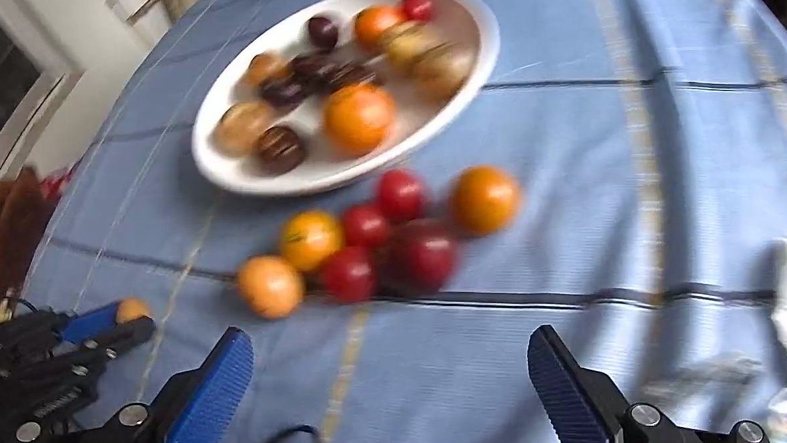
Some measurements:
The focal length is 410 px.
- Sweeping across the picture rightward, which of the yellow-orange tomato near [487, 197] or the small orange fruit near [357, 112] gets touched last?
- the yellow-orange tomato
- A curtain drawn sideways across the camera's view hides the yellow-orange tomato near [487, 197] sooner than the small orange fruit near [357, 112]. Was it drawn from the right or left?
- right
- If the photo is revealed on screen with a downward wipe, which of the yellow-orange tomato near [487, 197] or the small orange fruit near [357, 112] shows up first?
- the small orange fruit
- If y grows downward from the top of the photo, does the small orange fruit near [357, 112] have a bigger y than the yellow-orange tomato near [487, 197]?
- no
